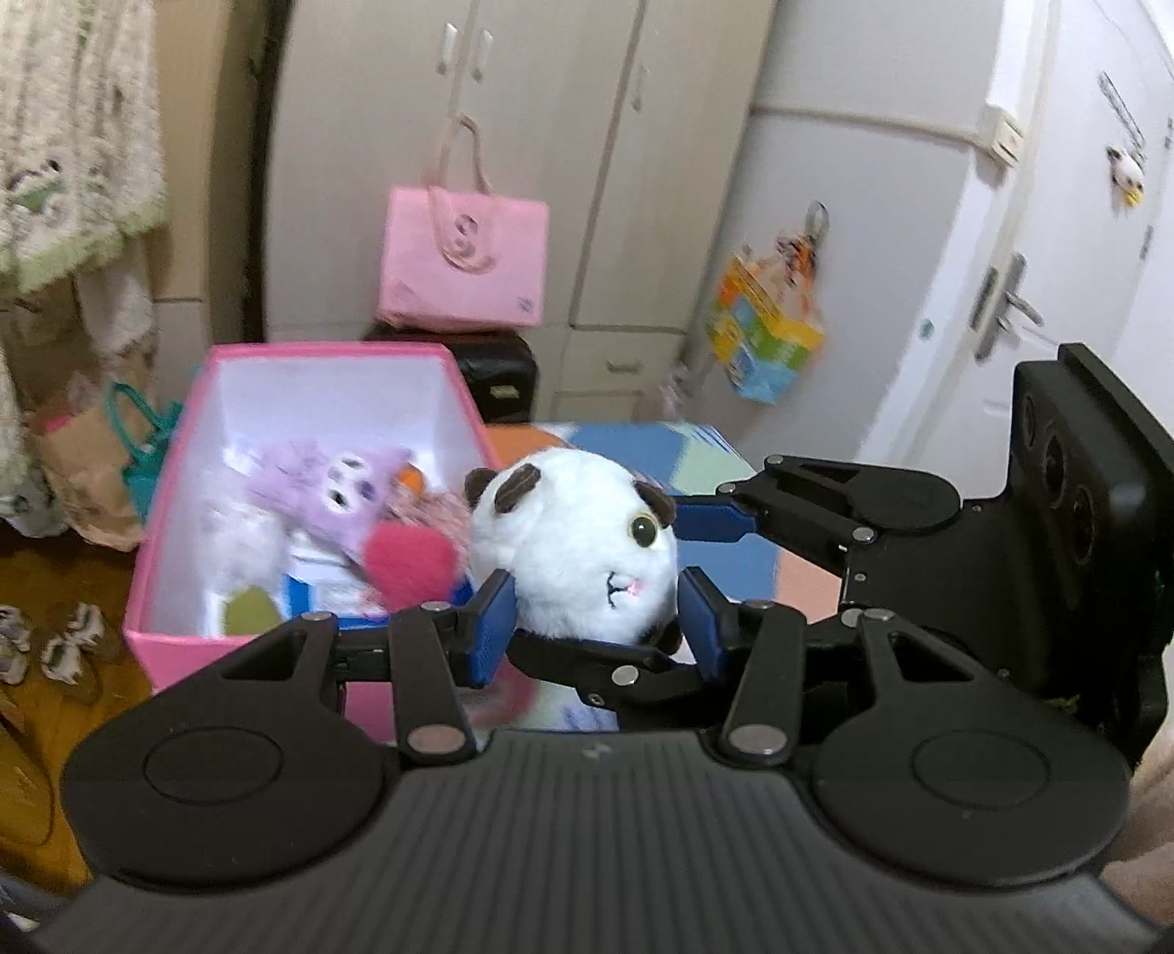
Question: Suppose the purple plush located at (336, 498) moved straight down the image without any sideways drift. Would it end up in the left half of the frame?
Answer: yes

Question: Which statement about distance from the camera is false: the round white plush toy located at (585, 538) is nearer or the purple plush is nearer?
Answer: the purple plush is nearer

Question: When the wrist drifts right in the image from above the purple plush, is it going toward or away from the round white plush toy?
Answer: toward

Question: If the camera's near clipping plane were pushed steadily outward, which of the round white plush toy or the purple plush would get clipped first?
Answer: the round white plush toy

